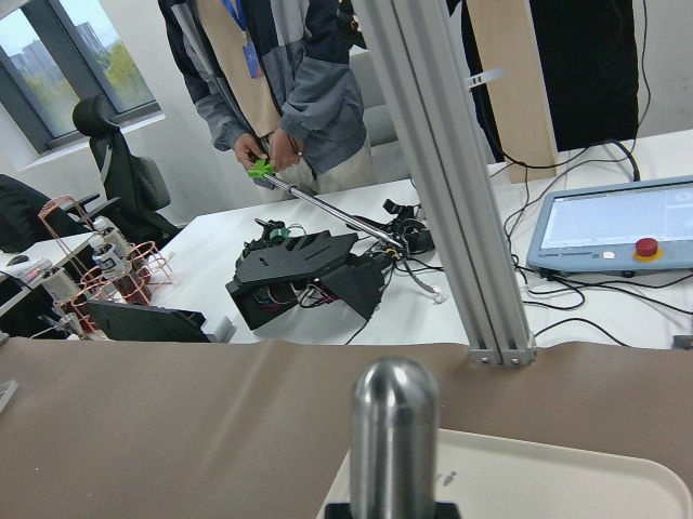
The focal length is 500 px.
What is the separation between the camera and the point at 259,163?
55.94 inches

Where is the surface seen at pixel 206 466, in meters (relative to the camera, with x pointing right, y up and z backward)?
(-0.174, -0.256, -0.614)

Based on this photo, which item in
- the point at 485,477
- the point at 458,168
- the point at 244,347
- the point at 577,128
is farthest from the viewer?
the point at 577,128

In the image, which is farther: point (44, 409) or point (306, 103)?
point (306, 103)

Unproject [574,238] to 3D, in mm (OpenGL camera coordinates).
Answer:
(368, 32, -812)

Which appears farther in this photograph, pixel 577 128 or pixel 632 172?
pixel 577 128

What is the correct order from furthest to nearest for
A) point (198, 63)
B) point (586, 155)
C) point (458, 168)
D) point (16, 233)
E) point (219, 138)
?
point (16, 233) → point (219, 138) → point (198, 63) → point (586, 155) → point (458, 168)

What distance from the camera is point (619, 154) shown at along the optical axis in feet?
3.330

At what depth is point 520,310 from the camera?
516 mm

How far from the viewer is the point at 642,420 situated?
45.2cm

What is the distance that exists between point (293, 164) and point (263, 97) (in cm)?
19.3

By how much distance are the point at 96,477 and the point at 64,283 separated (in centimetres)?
68.4

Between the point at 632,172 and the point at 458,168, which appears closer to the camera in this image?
the point at 458,168

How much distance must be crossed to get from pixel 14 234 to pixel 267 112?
1.584 meters

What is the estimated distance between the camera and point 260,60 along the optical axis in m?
1.274

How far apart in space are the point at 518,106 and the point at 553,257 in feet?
1.180

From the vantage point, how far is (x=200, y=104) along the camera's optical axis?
1.432 m

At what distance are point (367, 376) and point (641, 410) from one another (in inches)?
17.11

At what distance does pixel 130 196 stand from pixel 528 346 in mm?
2531

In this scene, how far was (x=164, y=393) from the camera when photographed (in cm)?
77.5

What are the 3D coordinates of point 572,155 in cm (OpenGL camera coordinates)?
(48.5, 22.3, -108.2)

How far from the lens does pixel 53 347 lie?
106.3cm

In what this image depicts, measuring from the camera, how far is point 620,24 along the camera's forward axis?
1.075 m
